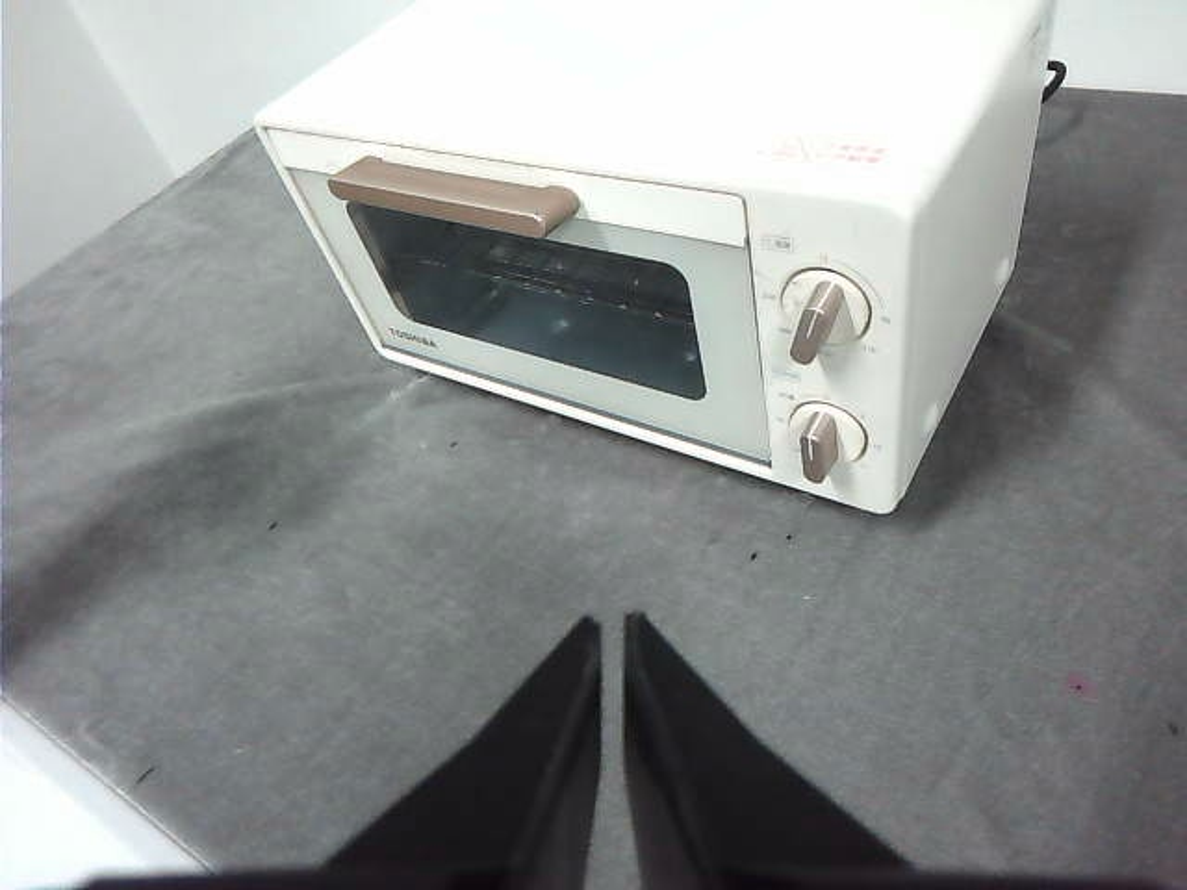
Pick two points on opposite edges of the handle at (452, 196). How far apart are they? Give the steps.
Real size ≈ 2.2 cm
Edges: (449, 221), (456, 175)
Size in the image = √((456 − 449)² + (221 − 175)²) = 47 px
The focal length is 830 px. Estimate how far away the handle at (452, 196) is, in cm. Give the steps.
Depth = focal length × real size / size in the image = 830 × 2.2 / 47 = 38.9 cm
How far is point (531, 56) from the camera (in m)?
0.42
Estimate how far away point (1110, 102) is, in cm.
65.6
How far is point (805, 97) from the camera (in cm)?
34.4
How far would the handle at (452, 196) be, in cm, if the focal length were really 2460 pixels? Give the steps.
Depth = focal length × real size / size in the image = 2460 × 2.2 / 47 = 115.1 cm
